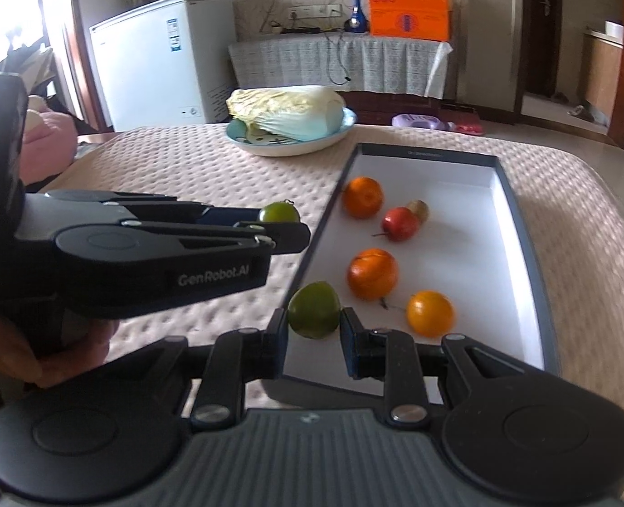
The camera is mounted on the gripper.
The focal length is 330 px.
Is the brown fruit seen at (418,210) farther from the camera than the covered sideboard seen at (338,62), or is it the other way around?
the covered sideboard

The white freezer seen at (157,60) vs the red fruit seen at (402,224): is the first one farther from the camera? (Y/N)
Y

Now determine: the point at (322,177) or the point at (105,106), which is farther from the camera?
the point at (105,106)

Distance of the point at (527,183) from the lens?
371 millimeters

